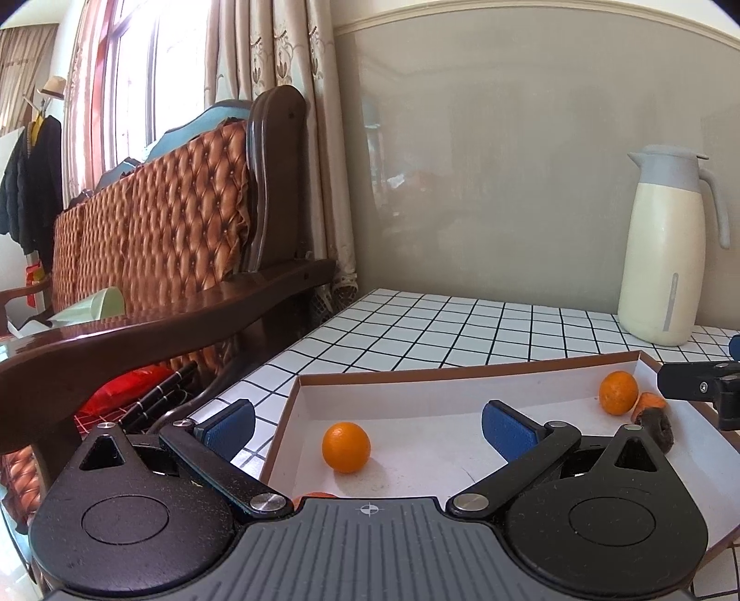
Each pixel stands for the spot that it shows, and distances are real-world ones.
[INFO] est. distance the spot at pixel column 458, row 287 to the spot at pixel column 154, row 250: 643 mm
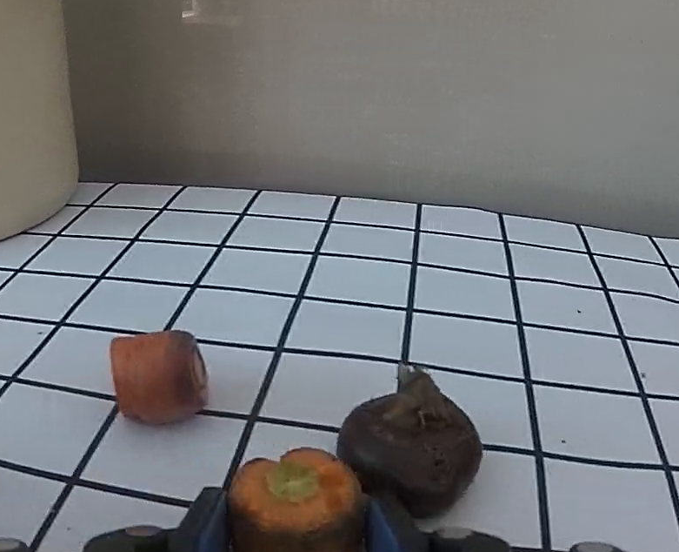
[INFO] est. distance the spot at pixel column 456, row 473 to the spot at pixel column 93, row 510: 104 mm
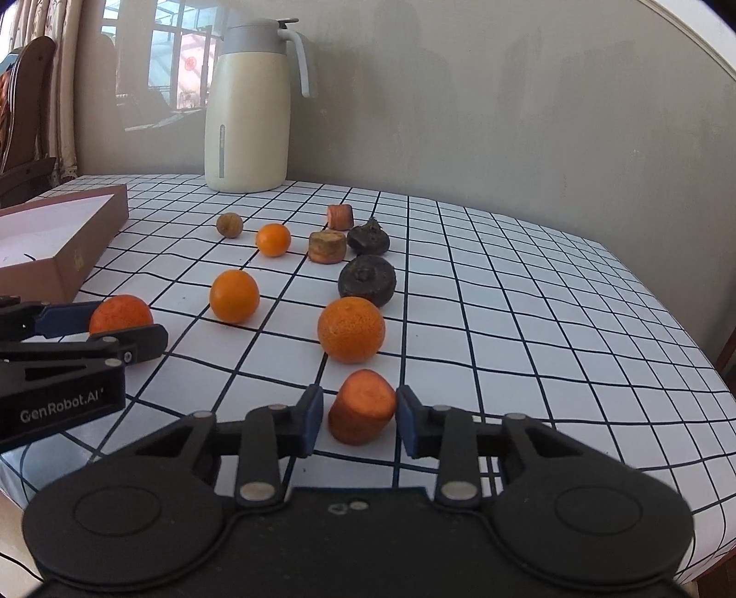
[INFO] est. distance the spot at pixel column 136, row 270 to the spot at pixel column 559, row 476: 327 mm
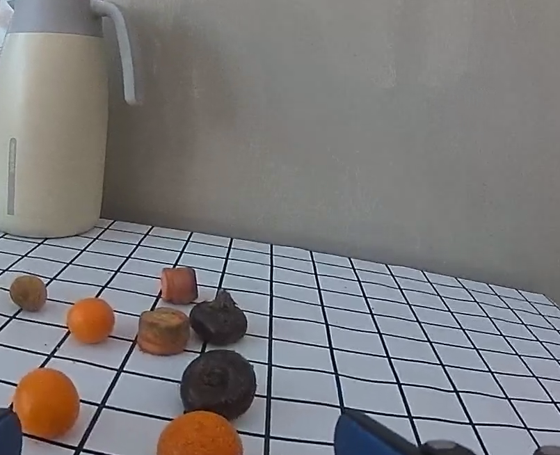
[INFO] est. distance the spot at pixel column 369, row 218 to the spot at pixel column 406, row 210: 49 mm
